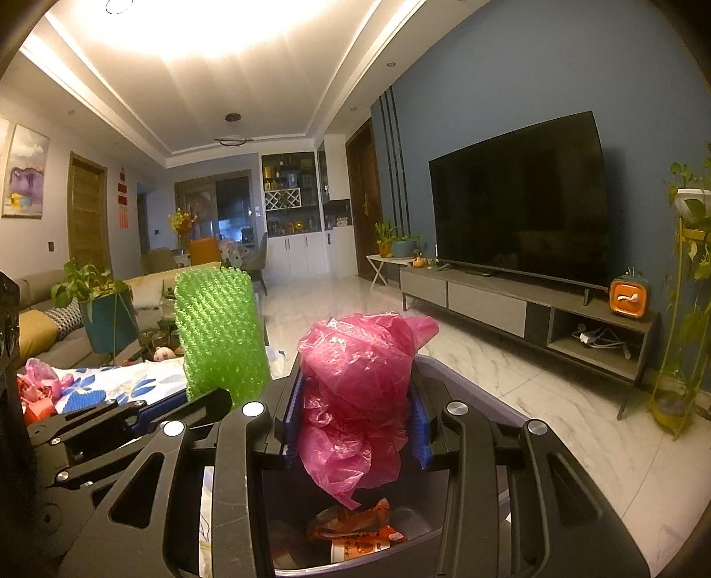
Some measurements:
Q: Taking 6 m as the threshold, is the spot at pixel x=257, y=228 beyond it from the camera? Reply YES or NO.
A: NO
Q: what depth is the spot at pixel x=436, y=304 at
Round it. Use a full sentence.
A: The distance between the lens and the spot at pixel x=436, y=304 is 1.9 m.
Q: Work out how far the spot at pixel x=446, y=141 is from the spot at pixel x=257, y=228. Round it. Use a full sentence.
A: distance from the spot at pixel x=446, y=141 to the spot at pixel x=257, y=228 is roughly 3.6 m
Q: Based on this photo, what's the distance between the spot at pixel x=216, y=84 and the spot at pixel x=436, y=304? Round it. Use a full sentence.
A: The spot at pixel x=216, y=84 and the spot at pixel x=436, y=304 sit about 3.2 m from each other.
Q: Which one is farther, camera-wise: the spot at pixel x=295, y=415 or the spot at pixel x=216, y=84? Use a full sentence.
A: Between the spot at pixel x=295, y=415 and the spot at pixel x=216, y=84, the object deeper in the scene is the spot at pixel x=216, y=84.
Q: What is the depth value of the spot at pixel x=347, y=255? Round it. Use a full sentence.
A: The spot at pixel x=347, y=255 appears at a camera distance of 4.5 m.
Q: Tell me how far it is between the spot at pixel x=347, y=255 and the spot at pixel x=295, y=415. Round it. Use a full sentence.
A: Measured point to point, the spot at pixel x=347, y=255 and the spot at pixel x=295, y=415 are 4.5 m apart.
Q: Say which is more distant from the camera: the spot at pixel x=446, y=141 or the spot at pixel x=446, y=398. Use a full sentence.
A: Comparing the spot at pixel x=446, y=141 with the spot at pixel x=446, y=398, the object at greater depth is the spot at pixel x=446, y=141.
